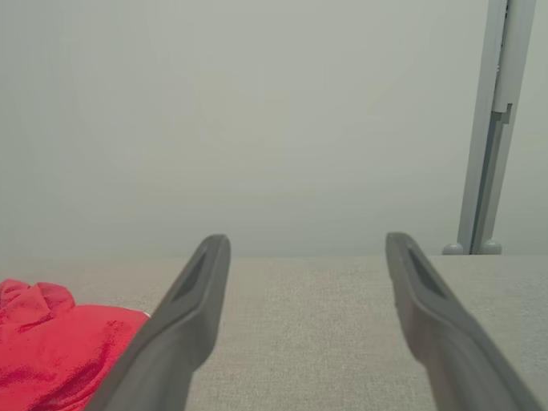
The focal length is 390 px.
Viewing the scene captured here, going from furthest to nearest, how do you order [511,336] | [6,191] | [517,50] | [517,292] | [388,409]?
[6,191] > [517,50] > [517,292] > [511,336] > [388,409]

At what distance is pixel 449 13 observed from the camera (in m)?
0.570

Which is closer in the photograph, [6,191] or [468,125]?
[468,125]

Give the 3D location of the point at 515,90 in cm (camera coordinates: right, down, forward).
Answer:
(39.2, -18.9, 59.9)

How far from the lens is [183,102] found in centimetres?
64.2

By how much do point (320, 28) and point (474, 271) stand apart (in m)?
0.418

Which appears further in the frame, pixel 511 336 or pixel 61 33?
pixel 61 33

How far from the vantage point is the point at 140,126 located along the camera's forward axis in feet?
2.163

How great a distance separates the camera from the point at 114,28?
2.004 ft

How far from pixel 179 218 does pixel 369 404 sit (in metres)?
0.535

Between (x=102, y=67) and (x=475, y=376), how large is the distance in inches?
27.02

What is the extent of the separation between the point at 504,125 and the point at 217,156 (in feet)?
1.585

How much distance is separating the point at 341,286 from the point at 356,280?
0.020m

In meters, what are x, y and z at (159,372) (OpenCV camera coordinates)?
(-0.019, 0.028, 0.067)

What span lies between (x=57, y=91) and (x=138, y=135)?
13.7 cm

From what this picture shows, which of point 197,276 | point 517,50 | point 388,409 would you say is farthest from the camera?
point 517,50

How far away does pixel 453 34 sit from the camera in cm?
58.0

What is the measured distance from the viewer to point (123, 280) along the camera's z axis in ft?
1.391

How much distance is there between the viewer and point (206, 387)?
0.263 m

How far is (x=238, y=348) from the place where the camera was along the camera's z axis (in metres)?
0.296

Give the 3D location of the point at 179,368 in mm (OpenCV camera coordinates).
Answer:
(-17, 30, 72)

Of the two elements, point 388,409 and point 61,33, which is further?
point 61,33

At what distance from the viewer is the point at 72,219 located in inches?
28.49
